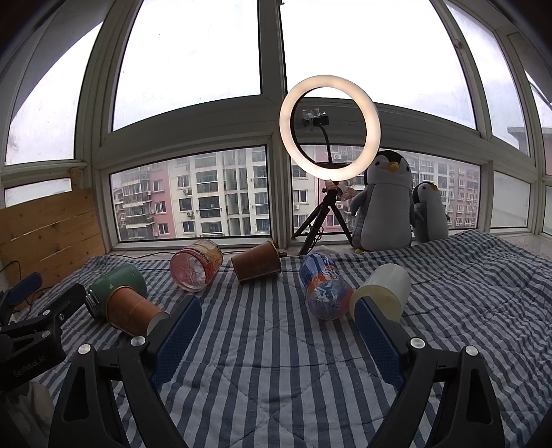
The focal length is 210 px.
Q: Pick the farther one: the surface at <125, 214> or the white cup at pixel <383, 291>. Tell me briefly.
A: The more distant is the surface at <125, 214>.
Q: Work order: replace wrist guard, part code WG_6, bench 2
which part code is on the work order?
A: WG_6
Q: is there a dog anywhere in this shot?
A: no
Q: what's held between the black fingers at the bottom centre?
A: nothing that I can see
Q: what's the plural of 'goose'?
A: geese
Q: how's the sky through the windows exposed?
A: very bright, washed out
